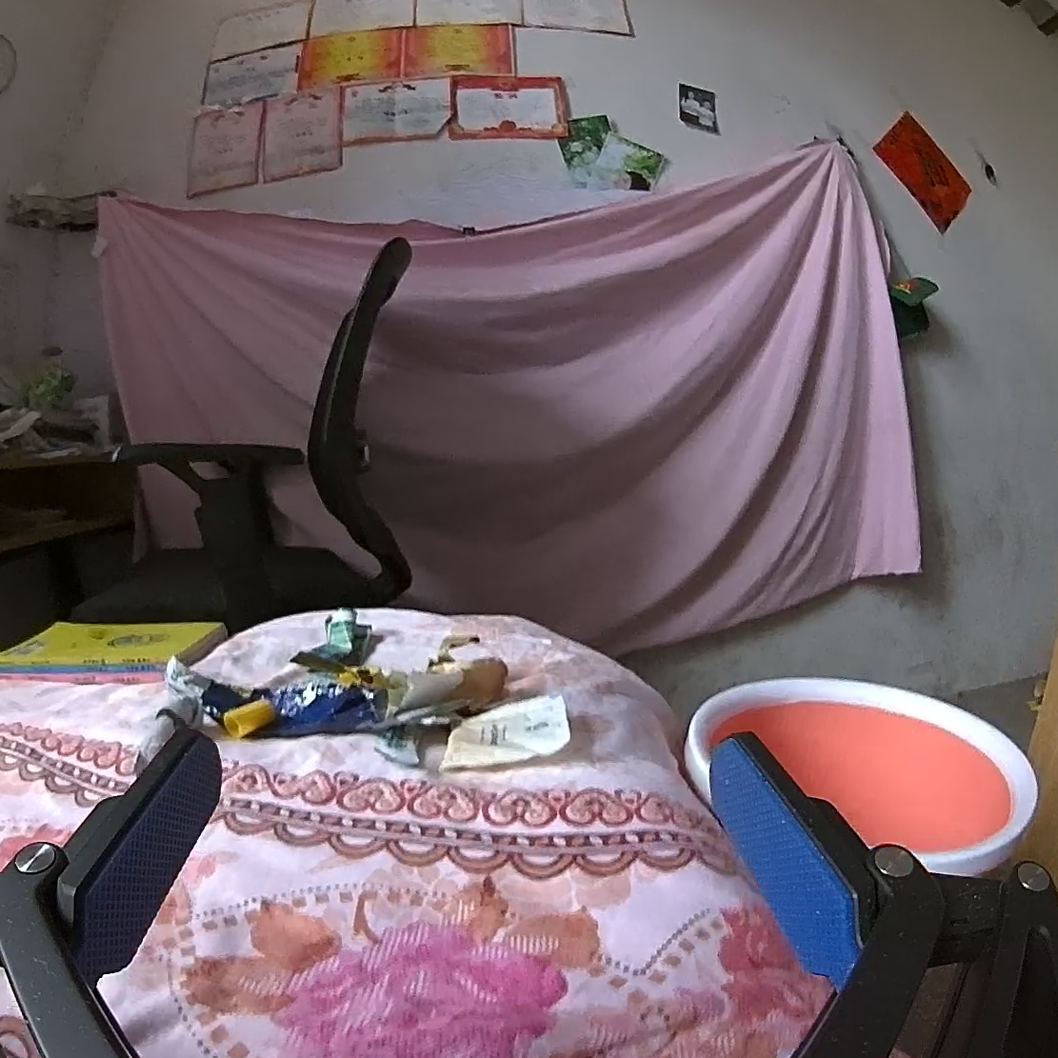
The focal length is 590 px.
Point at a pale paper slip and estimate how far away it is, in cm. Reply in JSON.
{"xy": [512, 733], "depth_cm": 30.1}
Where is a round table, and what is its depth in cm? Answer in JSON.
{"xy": [465, 881], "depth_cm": 19.2}
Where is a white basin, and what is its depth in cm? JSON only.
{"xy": [865, 776], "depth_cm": 39.1}
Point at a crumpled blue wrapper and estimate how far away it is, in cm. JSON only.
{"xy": [322, 705], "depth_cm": 31.6}
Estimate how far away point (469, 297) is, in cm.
109.3
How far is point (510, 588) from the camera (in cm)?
120.9
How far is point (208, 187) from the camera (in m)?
1.131
